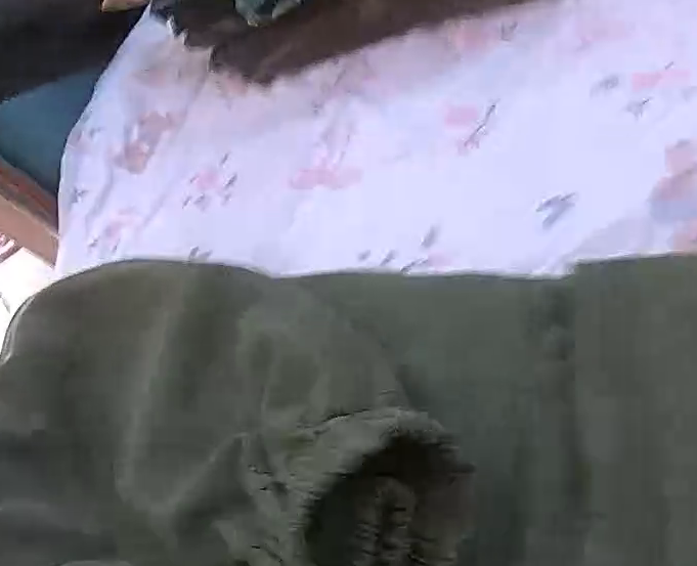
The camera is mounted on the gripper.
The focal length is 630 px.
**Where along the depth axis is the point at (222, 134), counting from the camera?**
Approx. 42.8 cm.

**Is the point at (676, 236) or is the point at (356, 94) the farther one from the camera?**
The point at (356, 94).

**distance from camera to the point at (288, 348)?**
Approx. 24.9 cm.

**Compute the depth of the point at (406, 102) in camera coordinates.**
Approx. 34.9 cm.

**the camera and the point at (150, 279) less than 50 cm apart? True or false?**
True.

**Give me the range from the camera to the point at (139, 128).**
Approx. 48.2 cm.

